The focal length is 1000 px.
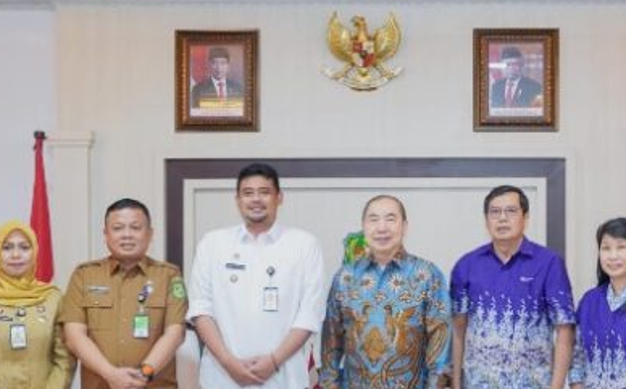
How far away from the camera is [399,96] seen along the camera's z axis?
4995 mm

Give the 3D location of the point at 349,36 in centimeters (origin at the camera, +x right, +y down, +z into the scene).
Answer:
(18, -78, 498)

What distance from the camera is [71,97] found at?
514 cm

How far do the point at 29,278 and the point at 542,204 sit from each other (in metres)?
2.45

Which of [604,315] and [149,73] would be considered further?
[149,73]

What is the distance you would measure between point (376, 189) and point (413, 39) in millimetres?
770

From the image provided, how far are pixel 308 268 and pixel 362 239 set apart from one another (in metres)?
0.93

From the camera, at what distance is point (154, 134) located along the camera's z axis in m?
5.10

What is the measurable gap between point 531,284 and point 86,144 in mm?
2566

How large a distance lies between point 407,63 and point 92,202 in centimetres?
171

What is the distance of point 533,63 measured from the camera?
4.92 meters

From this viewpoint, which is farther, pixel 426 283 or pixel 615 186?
pixel 615 186

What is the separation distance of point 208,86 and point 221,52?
181 millimetres

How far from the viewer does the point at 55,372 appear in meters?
3.65

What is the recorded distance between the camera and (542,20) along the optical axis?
4.94 metres

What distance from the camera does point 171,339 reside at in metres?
3.59

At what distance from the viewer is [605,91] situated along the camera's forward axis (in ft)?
16.0

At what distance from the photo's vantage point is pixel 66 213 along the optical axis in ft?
16.6

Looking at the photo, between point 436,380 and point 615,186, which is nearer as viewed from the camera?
point 436,380

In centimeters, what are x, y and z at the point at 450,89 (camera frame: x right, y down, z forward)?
(69, -52, 498)

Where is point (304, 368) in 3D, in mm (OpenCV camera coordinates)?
(-32, 639, 3664)
